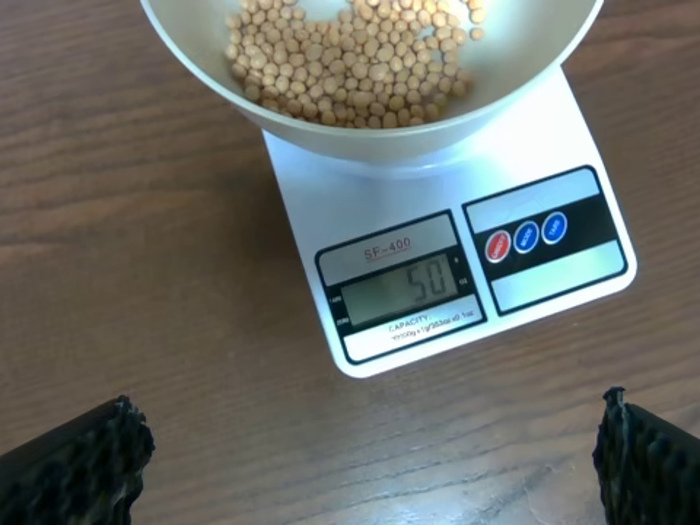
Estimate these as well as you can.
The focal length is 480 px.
Can you estimate how long the display is?
Answer:
About 2.0 inches.
How far should the jaws open to grab the display?
Answer:
I'd estimate 0.8 inches.
Please compute the straight-line distance between the display at (410, 286) and the scale at (460, 242).
Answer:
It comes to 1.2 inches.
